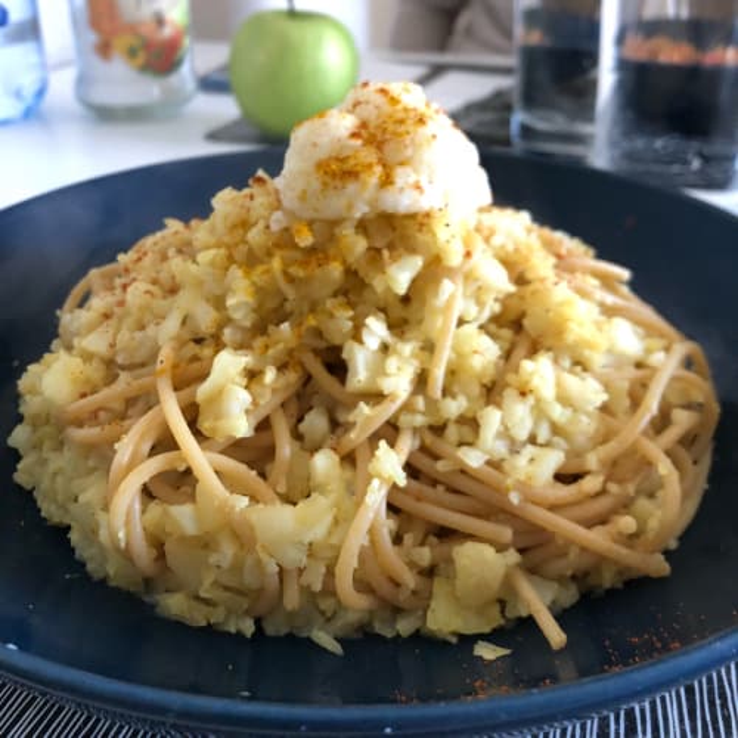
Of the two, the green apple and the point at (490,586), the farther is the green apple.
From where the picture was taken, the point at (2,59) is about 80 cm away.
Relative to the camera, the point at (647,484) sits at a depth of 48 cm.
